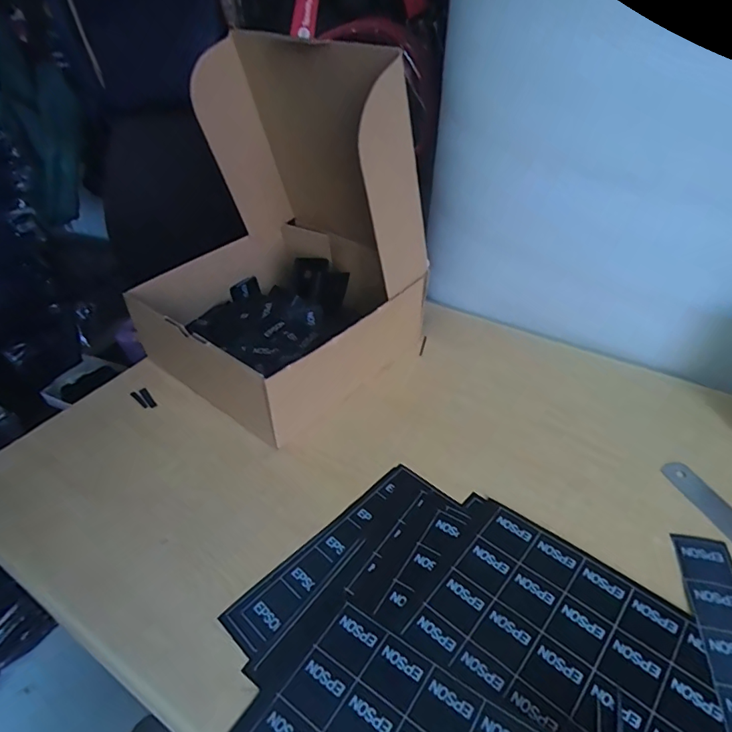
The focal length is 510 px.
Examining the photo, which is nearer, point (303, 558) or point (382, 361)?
point (303, 558)

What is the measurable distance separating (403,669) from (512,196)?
0.577m

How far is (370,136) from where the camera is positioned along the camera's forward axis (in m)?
0.458

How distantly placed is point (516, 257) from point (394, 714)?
582 mm

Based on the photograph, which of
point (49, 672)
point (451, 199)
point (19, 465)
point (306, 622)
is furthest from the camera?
point (49, 672)

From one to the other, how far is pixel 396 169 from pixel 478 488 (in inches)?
13.01

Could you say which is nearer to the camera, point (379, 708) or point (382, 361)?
point (379, 708)

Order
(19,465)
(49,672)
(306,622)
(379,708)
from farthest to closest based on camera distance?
(49,672), (19,465), (306,622), (379,708)

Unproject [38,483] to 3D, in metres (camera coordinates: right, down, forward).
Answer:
(-0.332, 0.119, 0.512)

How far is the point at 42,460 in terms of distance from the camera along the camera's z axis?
1.761 ft

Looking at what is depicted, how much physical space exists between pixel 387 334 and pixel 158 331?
265mm

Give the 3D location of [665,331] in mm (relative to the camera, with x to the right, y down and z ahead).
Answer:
(433, -50, 732)

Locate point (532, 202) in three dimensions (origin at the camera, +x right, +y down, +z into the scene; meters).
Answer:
(0.228, -0.224, 0.693)

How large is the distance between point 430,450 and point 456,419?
5.3 cm

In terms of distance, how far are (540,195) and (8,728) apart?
53.36 inches

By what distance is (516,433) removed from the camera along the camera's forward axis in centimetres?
55.2

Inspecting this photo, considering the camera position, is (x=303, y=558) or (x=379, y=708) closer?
(x=379, y=708)

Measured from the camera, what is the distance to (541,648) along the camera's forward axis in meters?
0.377

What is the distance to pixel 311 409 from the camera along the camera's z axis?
56.1 centimetres

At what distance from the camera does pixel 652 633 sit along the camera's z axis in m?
0.382

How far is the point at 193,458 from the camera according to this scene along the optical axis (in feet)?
1.793

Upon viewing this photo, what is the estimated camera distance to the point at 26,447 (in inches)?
21.44

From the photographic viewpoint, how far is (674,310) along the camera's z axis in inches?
28.40
